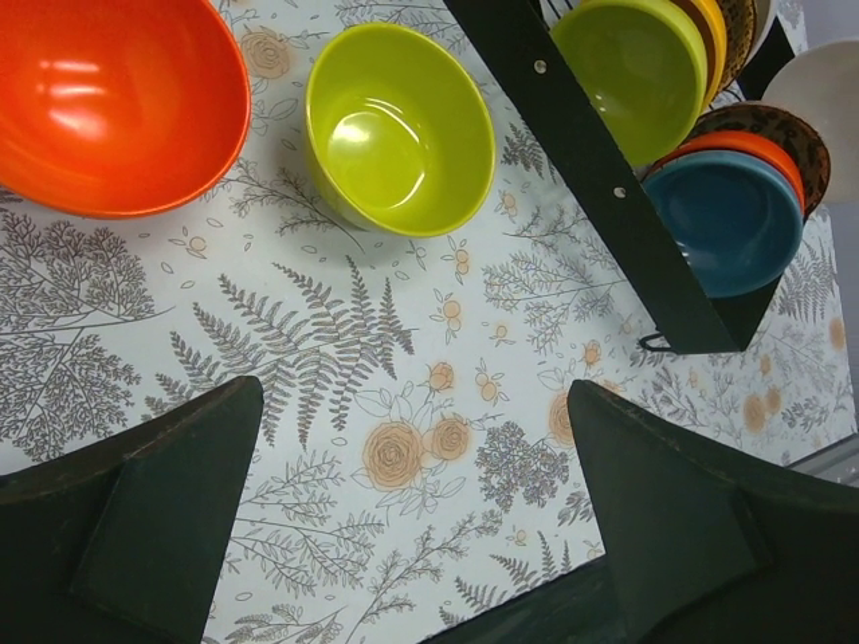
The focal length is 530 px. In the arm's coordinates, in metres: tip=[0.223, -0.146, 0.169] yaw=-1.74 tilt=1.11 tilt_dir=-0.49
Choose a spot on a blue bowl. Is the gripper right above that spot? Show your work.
Blue bowl: pixel (729, 208)
Spot straight below the gripper: (261, 393)
Error right in the picture ~ 0.305 m
Error up in the picture ~ 0.135 m
Picture right, in the arm's axes = (cos(yaw), sin(yaw)) = (cos(-1.74), sin(-1.74)) = (-0.168, -0.986)
Picture up, in the arm's axes = (-sin(yaw), cos(yaw)) = (0.986, -0.168)
Move = error right * picture right + error up * picture up = 0.305 * (-0.168, -0.986) + 0.135 * (0.986, -0.168) = (0.082, -0.323) m
New position = tip + move = (0.223, -0.146) + (0.082, -0.323) = (0.305, -0.469) m
Distance to move = sqrt(0.082**2 + (-0.323)**2) = 0.333 m
Lined up (within 0.02 m)? 0.333 >= 0.02, so no
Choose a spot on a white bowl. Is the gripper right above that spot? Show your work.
White bowl: pixel (815, 86)
Spot straight below the gripper: (261, 393)
Error right in the picture ~ 0.368 m
Error up in the picture ~ 0.232 m
Picture right, in the arm's axes = (cos(yaw), sin(yaw)) = (cos(-1.74), sin(-1.74)) = (-0.168, -0.986)
Picture up, in the arm's axes = (-sin(yaw), cos(yaw)) = (0.986, -0.168)
Move = error right * picture right + error up * picture up = 0.368 * (-0.168, -0.986) + 0.232 * (0.986, -0.168) = (0.167, -0.402) m
New position = tip + move = (0.223, -0.146) + (0.167, -0.402) = (0.390, -0.548) m
Distance to move = sqrt(0.167**2 + (-0.402)**2) = 0.435 m
Lined up (within 0.02 m)? 0.435 >= 0.02, so no
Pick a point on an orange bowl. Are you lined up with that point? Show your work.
Orange bowl: pixel (126, 101)
Spot straight below the gripper: (261, 393)
Error right in the picture ~ -0.074 m
Error up in the picture ~ 0.125 m
Picture right, in the arm's axes = (cos(yaw), sin(yaw)) = (cos(-1.74), sin(-1.74)) = (-0.168, -0.986)
Picture up, in the arm's axes = (-sin(yaw), cos(yaw)) = (0.986, -0.168)
Move = error right * picture right + error up * picture up = -0.074 * (-0.168, -0.986) + 0.125 * (0.986, -0.168) = (0.136, 0.052) m
New position = tip + move = (0.223, -0.146) + (0.136, 0.052) = (0.359, -0.094) m
Distance to move = sqrt(0.136**2 + 0.052**2) = 0.146 m
Lined up (within 0.02 m)? 0.146 >= 0.02, so no
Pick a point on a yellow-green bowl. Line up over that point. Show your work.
Yellow-green bowl: pixel (400, 137)
Spot straight below the gripper: (261, 393)
Error right in the picture ~ 0.070 m
Error up in the picture ~ 0.153 m
Picture right, in the arm's axes = (cos(yaw), sin(yaw)) = (cos(-1.74), sin(-1.74)) = (-0.168, -0.986)
Picture up, in the arm's axes = (-sin(yaw), cos(yaw)) = (0.986, -0.168)
Move = error right * picture right + error up * picture up = 0.070 * (-0.168, -0.986) + 0.153 * (0.986, -0.168) = (0.139, -0.095) m
New position = tip + move = (0.223, -0.146) + (0.139, -0.095) = (0.362, -0.241) m
Distance to move = sqrt(0.139**2 + (-0.095)**2) = 0.168 m
Lined up before moving (within 0.02 m)? 0.168 >= 0.02, so no
